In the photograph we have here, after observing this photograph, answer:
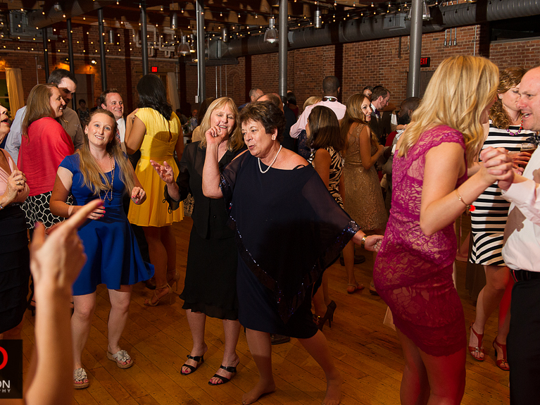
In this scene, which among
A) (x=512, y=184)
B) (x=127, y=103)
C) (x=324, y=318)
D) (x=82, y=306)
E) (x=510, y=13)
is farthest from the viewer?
(x=127, y=103)

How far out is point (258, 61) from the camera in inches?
637

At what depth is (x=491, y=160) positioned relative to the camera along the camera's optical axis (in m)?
1.32

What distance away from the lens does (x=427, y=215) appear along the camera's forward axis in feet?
4.96

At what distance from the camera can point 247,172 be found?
7.53 feet

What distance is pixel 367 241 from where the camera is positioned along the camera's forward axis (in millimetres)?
2045

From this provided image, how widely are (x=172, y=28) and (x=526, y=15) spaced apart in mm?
7414

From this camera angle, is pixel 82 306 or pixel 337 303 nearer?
pixel 82 306

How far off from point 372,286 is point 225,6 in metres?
8.94

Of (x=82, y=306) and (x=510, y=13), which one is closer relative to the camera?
(x=82, y=306)

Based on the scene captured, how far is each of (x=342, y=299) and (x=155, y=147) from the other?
1.97 m

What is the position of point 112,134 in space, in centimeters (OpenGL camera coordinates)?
(-91, 39, -267)

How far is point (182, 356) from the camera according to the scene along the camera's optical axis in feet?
9.74

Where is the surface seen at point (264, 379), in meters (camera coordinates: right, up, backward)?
(-0.03, -0.93, -2.46)

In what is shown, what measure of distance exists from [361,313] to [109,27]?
14.9m

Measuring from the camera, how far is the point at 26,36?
14.5 meters

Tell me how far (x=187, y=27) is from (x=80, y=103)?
156 inches

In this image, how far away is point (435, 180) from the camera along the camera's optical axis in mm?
1506

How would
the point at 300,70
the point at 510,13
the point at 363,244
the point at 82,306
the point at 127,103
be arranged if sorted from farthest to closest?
the point at 127,103 > the point at 300,70 > the point at 510,13 > the point at 82,306 > the point at 363,244

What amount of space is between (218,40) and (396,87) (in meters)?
6.85

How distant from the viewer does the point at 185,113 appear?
18.9 meters

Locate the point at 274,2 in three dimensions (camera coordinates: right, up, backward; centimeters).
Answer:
(11, 448, -1043)

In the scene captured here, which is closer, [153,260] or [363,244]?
[363,244]
